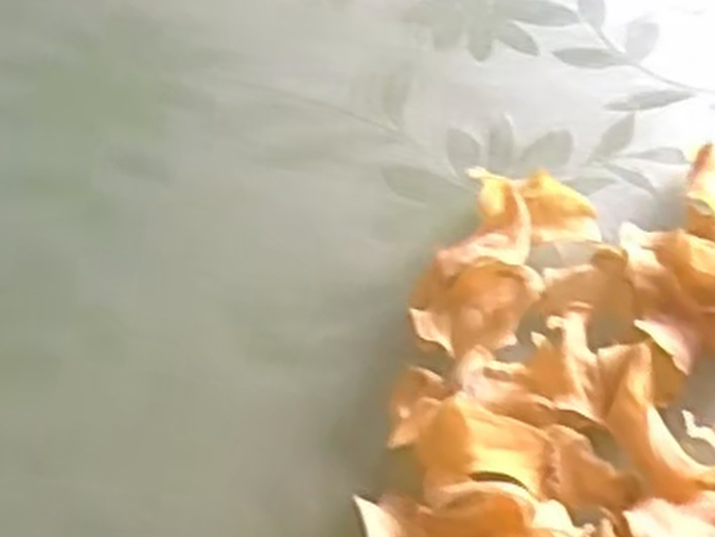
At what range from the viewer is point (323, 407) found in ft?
1.262

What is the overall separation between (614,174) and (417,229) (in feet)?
0.289

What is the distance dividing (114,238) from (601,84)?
227 mm

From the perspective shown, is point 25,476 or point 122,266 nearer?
point 25,476

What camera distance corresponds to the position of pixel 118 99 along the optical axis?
1.579ft

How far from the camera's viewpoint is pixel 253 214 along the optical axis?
0.435 meters

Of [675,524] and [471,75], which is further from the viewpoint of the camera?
[471,75]

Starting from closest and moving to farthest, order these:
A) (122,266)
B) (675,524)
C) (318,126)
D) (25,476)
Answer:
(675,524) < (25,476) < (122,266) < (318,126)

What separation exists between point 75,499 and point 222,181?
0.141 meters

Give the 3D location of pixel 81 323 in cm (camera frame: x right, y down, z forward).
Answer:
(-10.0, 1.9, 40.7)

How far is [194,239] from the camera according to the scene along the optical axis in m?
0.427

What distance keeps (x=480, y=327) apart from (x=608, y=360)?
0.047 metres

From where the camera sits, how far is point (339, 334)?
402 mm

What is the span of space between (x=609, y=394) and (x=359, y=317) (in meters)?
0.101

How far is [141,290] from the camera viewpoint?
1.362ft

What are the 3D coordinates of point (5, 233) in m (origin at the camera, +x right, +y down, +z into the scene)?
(-0.140, -0.016, 0.444)

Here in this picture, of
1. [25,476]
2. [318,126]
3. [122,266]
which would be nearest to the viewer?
[25,476]

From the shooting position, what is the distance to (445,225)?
1.416 ft

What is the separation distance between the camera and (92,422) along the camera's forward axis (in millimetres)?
384

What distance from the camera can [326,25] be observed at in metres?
0.515

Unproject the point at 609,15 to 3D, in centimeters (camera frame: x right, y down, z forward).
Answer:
(12.7, -12.8, 50.6)

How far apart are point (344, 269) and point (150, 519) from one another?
116mm
